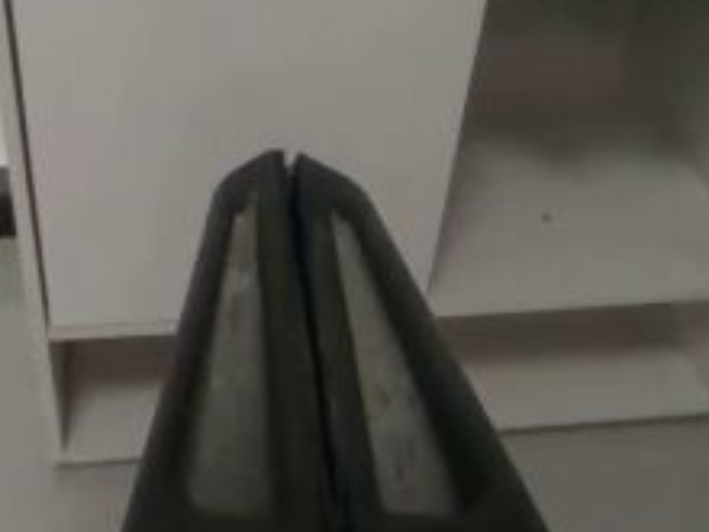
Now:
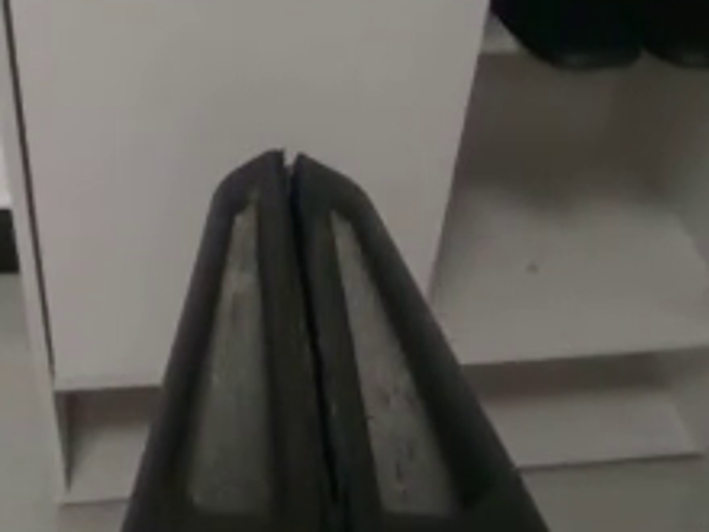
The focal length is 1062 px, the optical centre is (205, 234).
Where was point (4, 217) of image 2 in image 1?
[2, 179]
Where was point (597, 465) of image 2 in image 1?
[611, 426]
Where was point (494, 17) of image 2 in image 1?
out of view
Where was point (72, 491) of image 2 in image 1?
[69, 451]
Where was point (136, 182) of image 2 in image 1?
[135, 110]
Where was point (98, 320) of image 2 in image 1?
[95, 263]
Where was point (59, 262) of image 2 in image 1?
[54, 199]
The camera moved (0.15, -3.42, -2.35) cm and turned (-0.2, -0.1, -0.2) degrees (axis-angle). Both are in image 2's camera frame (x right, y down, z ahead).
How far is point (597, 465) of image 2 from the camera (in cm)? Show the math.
Match in image 1: (611, 426)
Lens distortion: small
Corrected for the turn = (611, 426) rotated by (0.2, 0.1, 0.2) degrees = (612, 424)
Shift in y = 424 - 465 = -41 px
Pixels from centre = 424 - 234 = 190 px
Depth = (focal length * move down - pixels from centre * move ahead) / shift = (1062 * (-3.42) - 190 * (-2.35)) / (-41) = (-3632.04 - (-446.5)) / (-41) = -3185.54 / (-41) = 77.7 cm
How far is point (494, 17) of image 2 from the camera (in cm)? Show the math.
Match in image 1: out of view, so can't triangulate
Depth by eye ~ 59.2 cm
